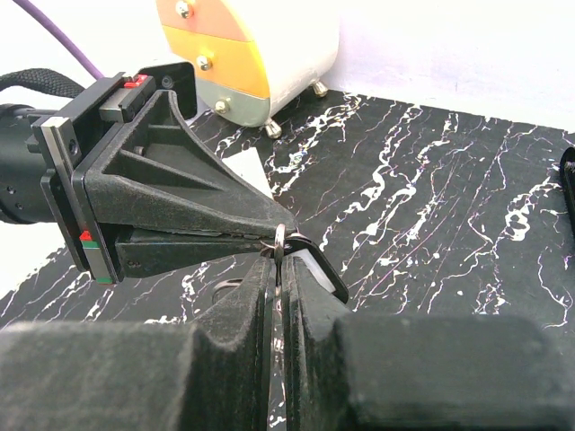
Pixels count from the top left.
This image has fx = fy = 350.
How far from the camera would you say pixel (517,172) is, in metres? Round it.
0.44 m
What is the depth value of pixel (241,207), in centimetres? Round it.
15 cm
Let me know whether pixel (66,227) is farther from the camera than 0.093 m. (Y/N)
Y
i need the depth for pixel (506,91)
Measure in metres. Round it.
0.48 m
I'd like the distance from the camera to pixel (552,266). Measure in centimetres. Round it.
35 cm
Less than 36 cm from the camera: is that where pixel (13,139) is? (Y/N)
Y
